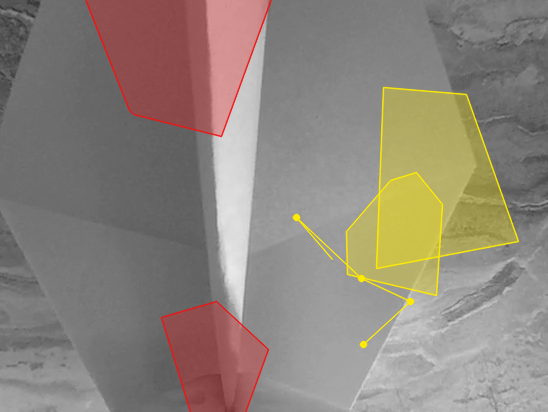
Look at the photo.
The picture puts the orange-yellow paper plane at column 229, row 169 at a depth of seven centimetres.
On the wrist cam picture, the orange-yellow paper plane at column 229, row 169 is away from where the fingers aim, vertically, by five centimetres up.
